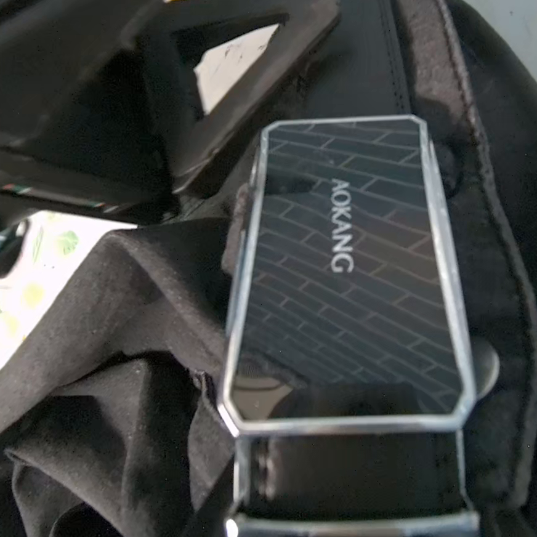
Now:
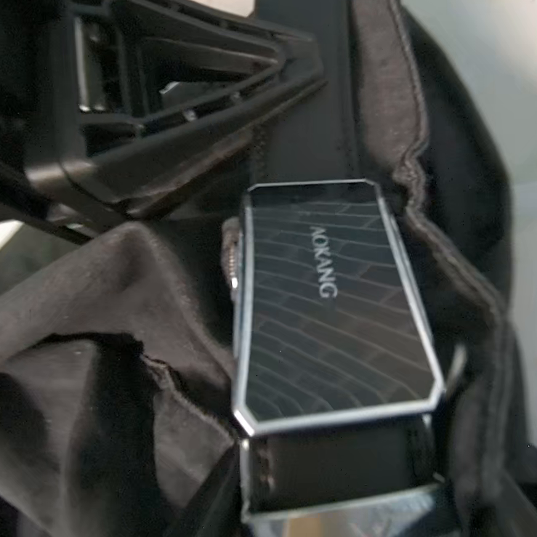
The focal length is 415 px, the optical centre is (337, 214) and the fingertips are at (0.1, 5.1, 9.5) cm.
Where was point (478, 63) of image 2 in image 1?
[521, 11]
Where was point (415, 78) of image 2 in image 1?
[446, 21]
